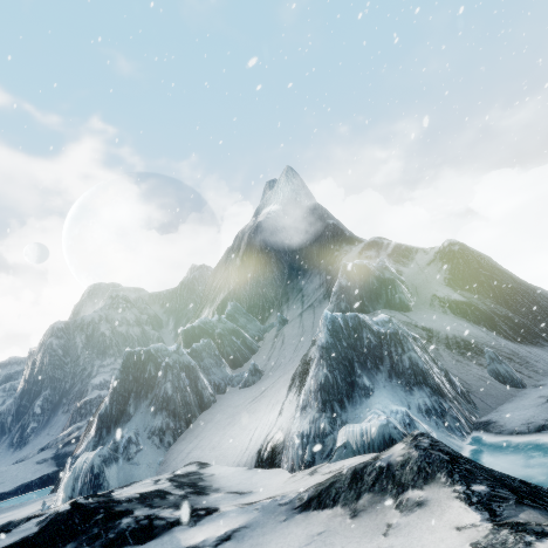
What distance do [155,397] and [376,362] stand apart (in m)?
13.9

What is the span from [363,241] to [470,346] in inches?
832

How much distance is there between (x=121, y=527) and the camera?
9.43 meters

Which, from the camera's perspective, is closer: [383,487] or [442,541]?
[442,541]

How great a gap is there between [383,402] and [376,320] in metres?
6.33

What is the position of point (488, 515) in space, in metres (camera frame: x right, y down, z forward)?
(3.24, 3.65, 5.52)

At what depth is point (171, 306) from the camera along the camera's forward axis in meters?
79.8

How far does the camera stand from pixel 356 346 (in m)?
17.7

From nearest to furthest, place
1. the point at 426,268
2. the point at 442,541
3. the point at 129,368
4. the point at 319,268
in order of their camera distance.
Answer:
the point at 442,541, the point at 129,368, the point at 426,268, the point at 319,268

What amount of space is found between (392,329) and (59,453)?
37581mm

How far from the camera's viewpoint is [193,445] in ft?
62.8

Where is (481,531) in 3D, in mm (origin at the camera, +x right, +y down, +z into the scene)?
(2906, 3589, 5115)

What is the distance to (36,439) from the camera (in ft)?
175

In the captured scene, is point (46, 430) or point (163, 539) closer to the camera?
point (163, 539)

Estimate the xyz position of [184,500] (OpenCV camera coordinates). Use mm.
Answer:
(-2660, 6843, 11553)

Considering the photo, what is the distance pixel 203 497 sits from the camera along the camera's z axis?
11.9 m

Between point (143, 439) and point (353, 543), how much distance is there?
55.5 feet

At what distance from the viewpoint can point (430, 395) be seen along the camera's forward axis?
14219 mm

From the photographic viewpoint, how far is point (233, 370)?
97.1 feet

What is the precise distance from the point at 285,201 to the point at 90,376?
40.7 metres

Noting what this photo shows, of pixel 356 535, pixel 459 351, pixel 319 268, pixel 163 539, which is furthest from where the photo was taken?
pixel 319 268

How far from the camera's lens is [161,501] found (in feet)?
37.4

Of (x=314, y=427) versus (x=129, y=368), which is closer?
(x=314, y=427)
